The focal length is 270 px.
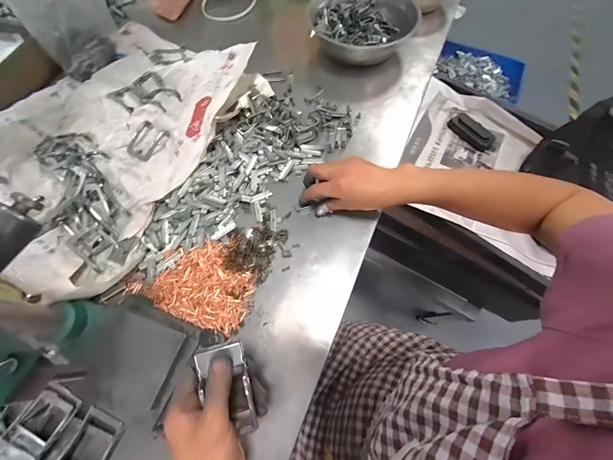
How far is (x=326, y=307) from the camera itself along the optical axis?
33.4cm

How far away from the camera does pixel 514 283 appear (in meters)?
0.518

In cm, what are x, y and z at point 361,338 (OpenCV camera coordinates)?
(10.0, 19.8, 48.9)

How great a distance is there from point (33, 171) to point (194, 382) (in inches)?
15.31

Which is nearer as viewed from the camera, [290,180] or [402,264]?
[290,180]

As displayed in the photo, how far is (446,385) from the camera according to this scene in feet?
0.800

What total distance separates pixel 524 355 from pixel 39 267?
1.720 feet

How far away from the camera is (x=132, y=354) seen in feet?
0.880

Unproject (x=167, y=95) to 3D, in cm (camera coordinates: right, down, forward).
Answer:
(-23.0, -22.1, 44.1)

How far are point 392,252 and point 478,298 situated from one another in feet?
0.776

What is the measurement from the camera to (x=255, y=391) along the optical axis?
9.53 inches

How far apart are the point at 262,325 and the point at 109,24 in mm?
602

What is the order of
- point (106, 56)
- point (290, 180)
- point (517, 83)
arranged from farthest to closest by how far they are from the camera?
point (517, 83)
point (106, 56)
point (290, 180)

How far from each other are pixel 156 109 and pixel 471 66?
1464 millimetres

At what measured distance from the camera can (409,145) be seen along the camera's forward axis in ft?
1.966

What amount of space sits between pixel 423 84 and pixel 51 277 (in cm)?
62.2

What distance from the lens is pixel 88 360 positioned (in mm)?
274

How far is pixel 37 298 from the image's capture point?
286 mm

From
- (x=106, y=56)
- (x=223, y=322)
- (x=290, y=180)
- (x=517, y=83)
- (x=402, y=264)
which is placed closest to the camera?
(x=223, y=322)

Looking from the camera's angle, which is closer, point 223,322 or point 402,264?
point 223,322

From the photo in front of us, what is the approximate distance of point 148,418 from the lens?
254 mm

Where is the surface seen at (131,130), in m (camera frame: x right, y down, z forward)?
(-0.269, -0.153, 0.412)

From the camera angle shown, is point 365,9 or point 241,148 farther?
point 365,9
